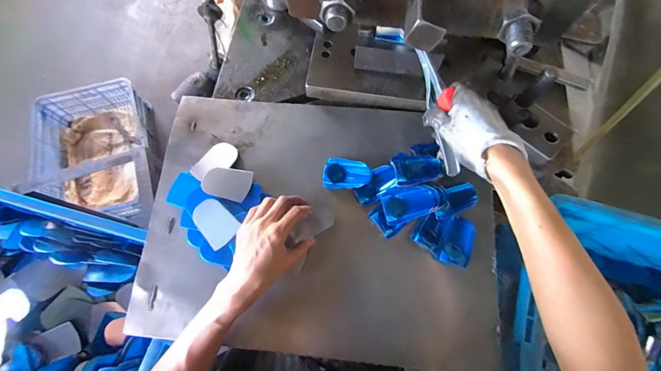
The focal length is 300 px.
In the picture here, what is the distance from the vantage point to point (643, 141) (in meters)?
1.263

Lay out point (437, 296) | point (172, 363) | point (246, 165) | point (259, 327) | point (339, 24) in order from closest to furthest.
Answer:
point (339, 24) < point (172, 363) < point (259, 327) < point (246, 165) < point (437, 296)

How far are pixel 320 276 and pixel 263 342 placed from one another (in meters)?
0.111

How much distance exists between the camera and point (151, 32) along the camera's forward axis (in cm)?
162.9

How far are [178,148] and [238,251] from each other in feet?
0.659

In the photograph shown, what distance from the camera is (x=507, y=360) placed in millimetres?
377

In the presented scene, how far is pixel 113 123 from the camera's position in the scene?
148.1 centimetres

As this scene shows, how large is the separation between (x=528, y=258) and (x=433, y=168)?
0.162 metres

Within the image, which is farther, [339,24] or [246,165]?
[246,165]

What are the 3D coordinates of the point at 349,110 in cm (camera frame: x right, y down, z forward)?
(3.0, -11.5, 46.5)

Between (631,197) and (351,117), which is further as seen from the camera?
(631,197)

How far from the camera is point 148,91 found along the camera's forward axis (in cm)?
163.9

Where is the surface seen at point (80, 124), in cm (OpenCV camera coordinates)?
(-119.3, -28.9, 144.1)

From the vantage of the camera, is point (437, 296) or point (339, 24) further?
point (437, 296)

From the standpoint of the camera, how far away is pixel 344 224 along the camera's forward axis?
1.356 ft

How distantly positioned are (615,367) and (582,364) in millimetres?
19

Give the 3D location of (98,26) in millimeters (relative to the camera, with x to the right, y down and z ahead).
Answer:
(-1217, -833, 1585)

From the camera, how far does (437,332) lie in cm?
48.2

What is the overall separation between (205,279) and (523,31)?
0.434 m

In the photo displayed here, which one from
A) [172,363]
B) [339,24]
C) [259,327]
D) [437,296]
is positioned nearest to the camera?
[339,24]

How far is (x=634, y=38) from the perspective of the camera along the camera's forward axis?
48.66 inches

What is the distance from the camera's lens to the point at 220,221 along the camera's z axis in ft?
1.310

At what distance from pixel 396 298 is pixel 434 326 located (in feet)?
0.261
